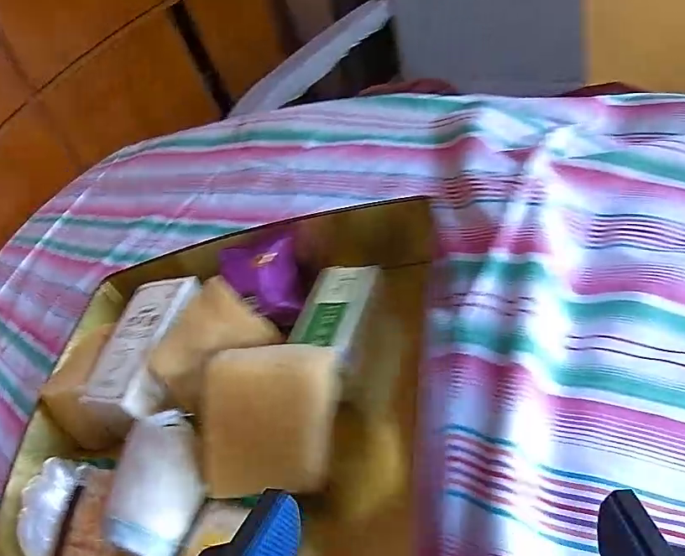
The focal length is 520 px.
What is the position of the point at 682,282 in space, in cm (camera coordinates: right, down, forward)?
(17.9, -0.3, 23.2)

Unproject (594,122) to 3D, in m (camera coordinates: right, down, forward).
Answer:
(0.214, -0.146, 0.403)

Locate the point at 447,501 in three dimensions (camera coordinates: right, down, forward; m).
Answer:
(0.044, 0.098, 0.207)

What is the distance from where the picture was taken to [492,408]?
0.23m

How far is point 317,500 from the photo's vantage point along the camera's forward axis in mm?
230

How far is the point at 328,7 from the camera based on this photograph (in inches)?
50.96

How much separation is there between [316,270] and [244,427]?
0.448ft

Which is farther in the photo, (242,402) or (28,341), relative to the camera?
(28,341)

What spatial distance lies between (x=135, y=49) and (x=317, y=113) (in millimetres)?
754

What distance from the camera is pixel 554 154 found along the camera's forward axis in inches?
13.37

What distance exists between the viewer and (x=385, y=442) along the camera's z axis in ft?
0.78

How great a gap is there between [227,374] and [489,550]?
0.14 m

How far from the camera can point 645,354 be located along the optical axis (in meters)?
0.22

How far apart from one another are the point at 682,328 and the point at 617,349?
38 mm

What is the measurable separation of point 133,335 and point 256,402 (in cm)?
12.9

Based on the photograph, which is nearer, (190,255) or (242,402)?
(242,402)

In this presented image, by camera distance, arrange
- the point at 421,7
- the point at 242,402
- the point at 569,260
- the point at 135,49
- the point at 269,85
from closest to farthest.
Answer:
the point at 242,402, the point at 569,260, the point at 269,85, the point at 421,7, the point at 135,49

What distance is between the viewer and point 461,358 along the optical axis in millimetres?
257

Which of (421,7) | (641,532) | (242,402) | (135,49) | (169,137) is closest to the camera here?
(641,532)

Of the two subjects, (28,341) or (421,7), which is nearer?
(28,341)

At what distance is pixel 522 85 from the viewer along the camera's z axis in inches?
33.59

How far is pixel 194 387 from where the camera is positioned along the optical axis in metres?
0.27

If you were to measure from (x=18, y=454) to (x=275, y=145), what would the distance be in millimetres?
371
